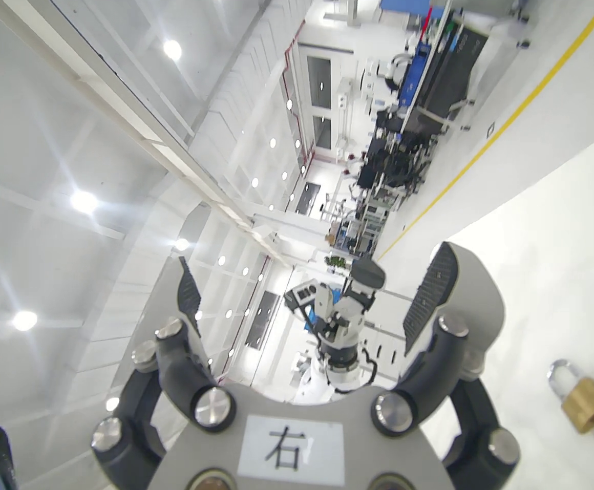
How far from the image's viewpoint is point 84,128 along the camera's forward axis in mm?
2974

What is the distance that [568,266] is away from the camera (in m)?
0.283

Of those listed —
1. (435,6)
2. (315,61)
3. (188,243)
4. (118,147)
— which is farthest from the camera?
(315,61)

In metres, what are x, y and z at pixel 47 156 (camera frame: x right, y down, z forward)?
(-2.976, -1.059, 2.695)

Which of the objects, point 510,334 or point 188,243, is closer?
point 510,334

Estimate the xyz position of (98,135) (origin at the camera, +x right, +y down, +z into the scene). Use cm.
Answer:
(-269.0, -149.2, 315.2)

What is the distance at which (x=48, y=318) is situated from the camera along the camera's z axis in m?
3.131

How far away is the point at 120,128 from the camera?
338.4 cm

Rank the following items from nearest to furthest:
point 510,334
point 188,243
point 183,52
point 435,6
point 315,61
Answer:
point 510,334 → point 435,6 → point 183,52 → point 188,243 → point 315,61

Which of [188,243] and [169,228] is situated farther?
[188,243]

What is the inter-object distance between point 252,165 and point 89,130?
3.523 meters

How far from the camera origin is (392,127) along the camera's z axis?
4.286m

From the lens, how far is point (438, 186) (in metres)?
3.462

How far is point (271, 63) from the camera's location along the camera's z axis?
523.1 cm

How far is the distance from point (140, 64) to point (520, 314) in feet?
15.406

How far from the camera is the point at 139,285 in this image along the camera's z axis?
415.0 centimetres

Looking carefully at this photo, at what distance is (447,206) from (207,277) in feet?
15.745

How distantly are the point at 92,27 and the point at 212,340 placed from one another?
247.31 inches

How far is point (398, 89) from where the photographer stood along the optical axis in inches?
140.23

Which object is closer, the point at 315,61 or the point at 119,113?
the point at 119,113

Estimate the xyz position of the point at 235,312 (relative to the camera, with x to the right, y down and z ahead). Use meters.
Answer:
(-1.662, 1.907, 6.999)

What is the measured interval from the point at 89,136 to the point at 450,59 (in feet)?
14.401

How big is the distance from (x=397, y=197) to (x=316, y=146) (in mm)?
3394
